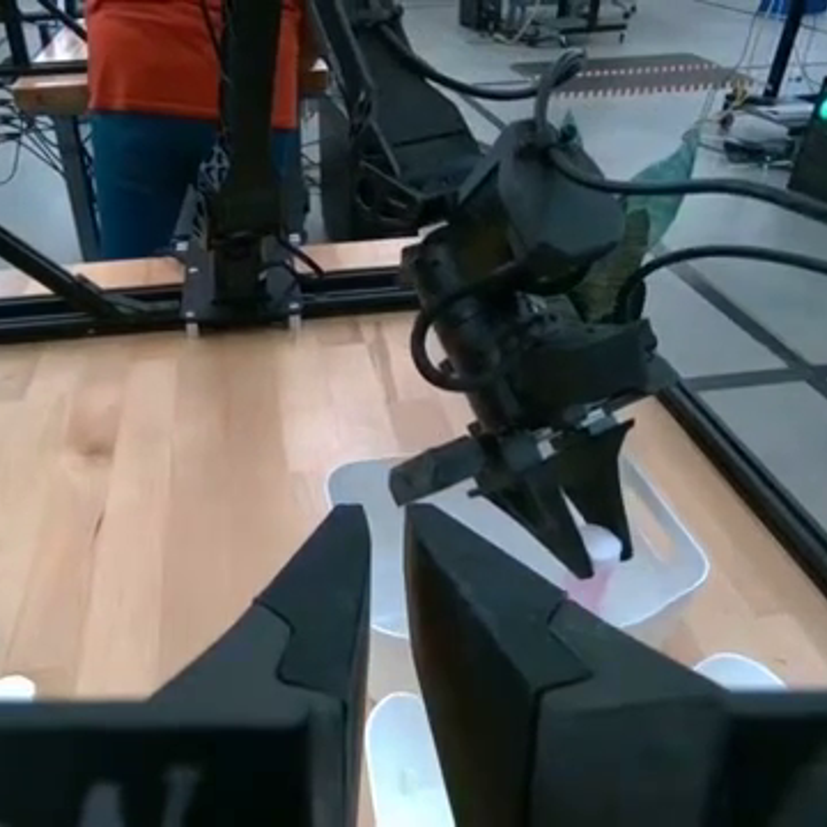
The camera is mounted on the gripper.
Prompt: Work out how much the end effector should move sideways and vertically to point at the small bottle at pixel <605, 547>.
(A) 6.0 inches to the left; 6.7 inches up
(B) 6.0 inches to the right; 6.7 inches down
(C) 6.0 inches to the left; 6.7 inches down
(D) 6.0 inches to the right; 6.7 inches up
Response: B

Prompt: if the hand moves 24 inches straight ahead, does it still fall short of the small bottle at pixel <605, 547>
(A) Yes
(B) No
Response: B

